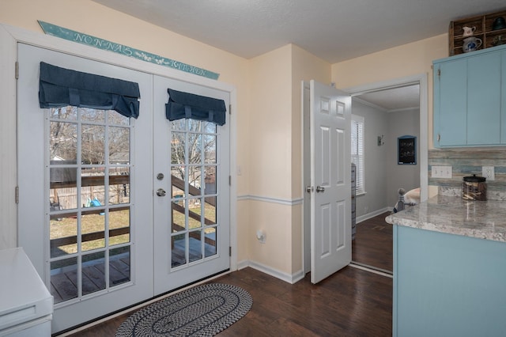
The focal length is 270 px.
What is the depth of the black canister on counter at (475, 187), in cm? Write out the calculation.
Endpoints: (474, 174), (474, 200)
Physical size ≈ 21.8 cm
Size in the image = 200 − 174 = 26 px
Depth = focal length × physical size ÷ size in the image = 270 × 21.8 ÷ 26 = 226.4 cm
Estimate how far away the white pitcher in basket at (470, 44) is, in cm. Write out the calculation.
Endpoints: (462, 44), (481, 44)
Physical size ≈ 15.1 cm
Size in the image = 481 − 462 = 19 px
Depth = focal length × physical size ÷ size in the image = 270 × 15.1 ÷ 19 = 214.6 cm
